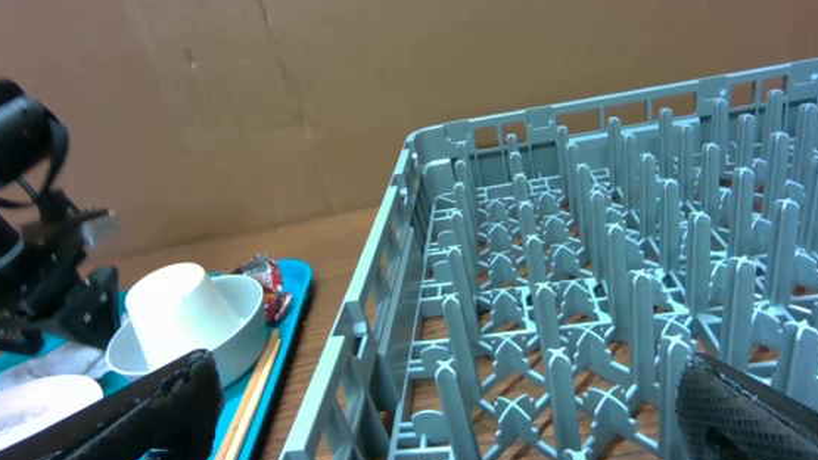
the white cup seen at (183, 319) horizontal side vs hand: Left
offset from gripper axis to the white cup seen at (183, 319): 197 mm left, 155 mm down
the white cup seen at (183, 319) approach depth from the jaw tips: 212 mm
